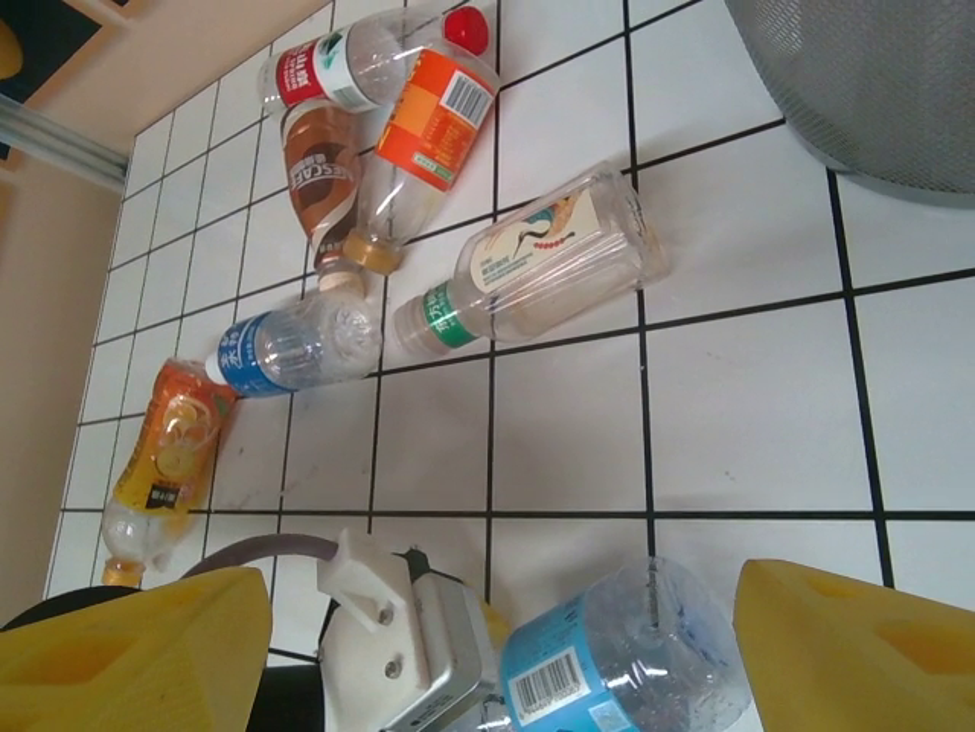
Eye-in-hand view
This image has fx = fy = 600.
Horizontal position check: is the blue label located at x=246, y=359 right or left of the red cap located at x=466, y=29 in the image? Format: JSON
=> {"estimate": "left"}
Which vertical direction in the frame gets the red cap located at x=466, y=29 over to the blue label located at x=246, y=359? Format: JSON
=> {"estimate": "down"}
